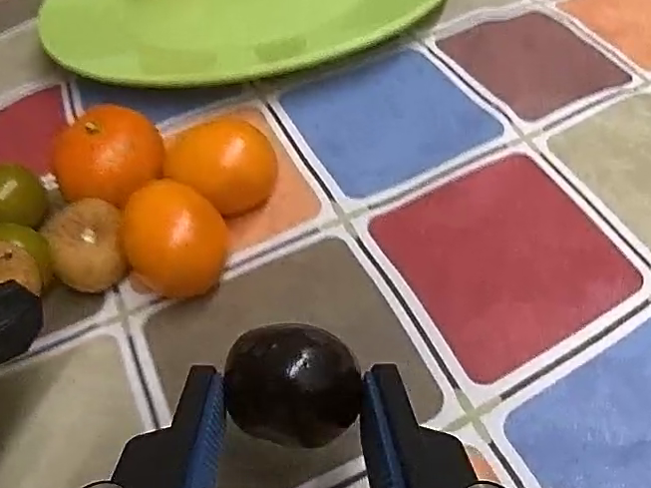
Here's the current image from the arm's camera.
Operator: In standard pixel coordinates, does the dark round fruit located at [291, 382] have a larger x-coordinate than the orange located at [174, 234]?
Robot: Yes
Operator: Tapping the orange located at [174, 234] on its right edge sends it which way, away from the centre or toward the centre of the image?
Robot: Away from the centre
